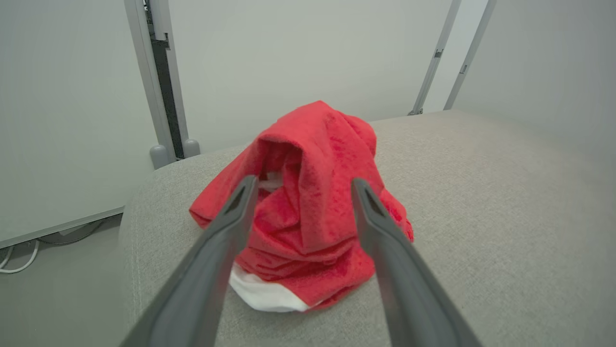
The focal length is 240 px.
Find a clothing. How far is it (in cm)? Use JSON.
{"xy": [313, 217], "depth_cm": 14.3}
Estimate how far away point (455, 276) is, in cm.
22.8
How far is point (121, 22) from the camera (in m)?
0.440
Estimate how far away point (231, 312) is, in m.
0.191
